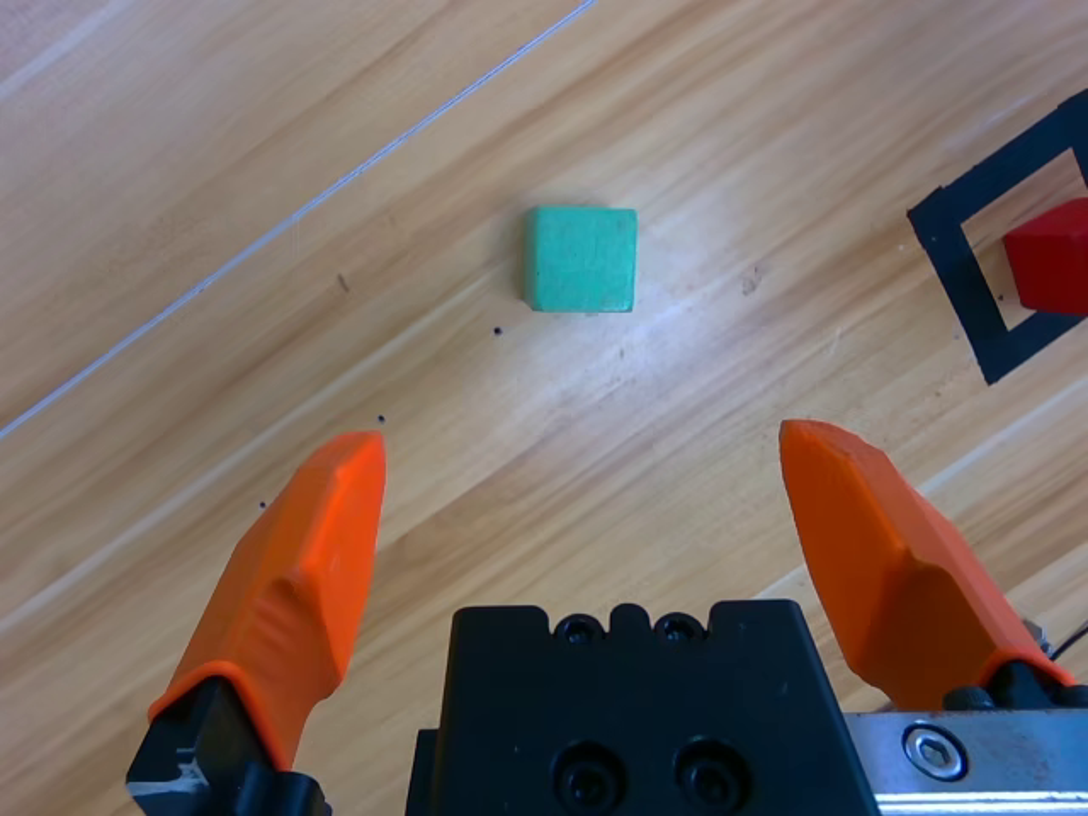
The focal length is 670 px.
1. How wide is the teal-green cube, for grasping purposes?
around 42 millimeters
